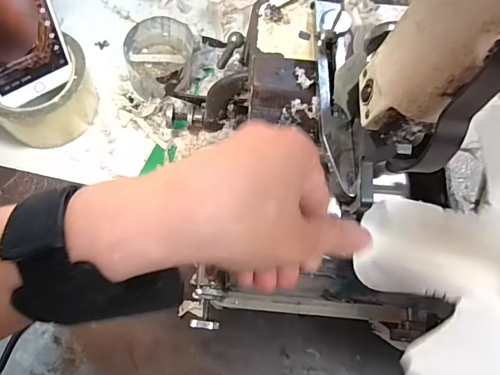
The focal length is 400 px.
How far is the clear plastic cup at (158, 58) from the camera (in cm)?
41.0
